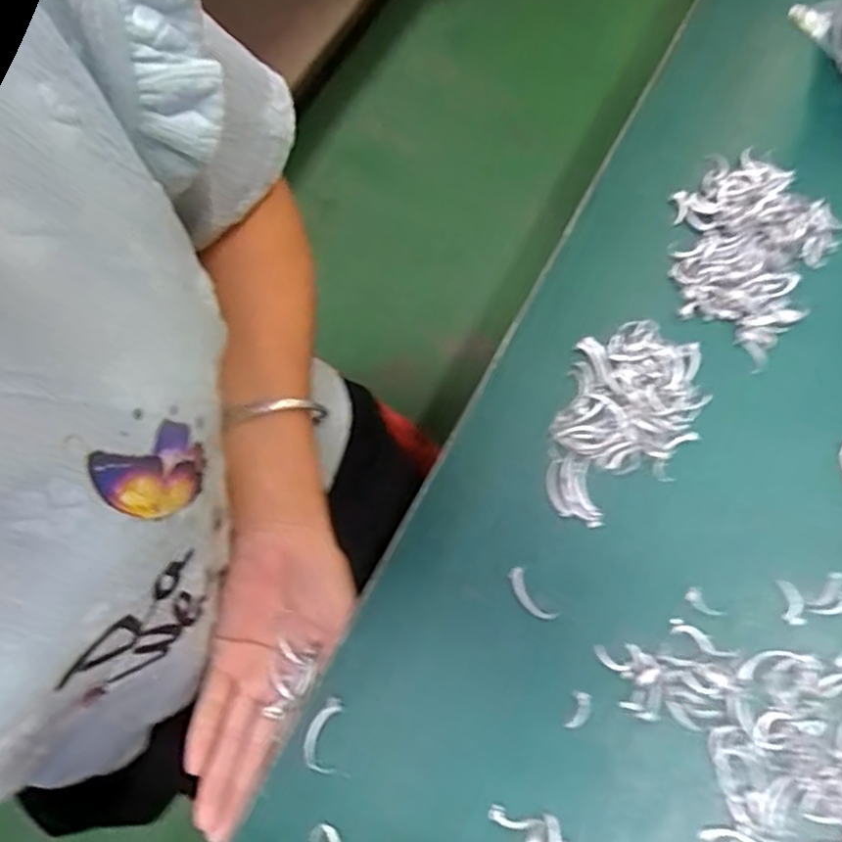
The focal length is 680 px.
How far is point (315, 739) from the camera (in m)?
0.329
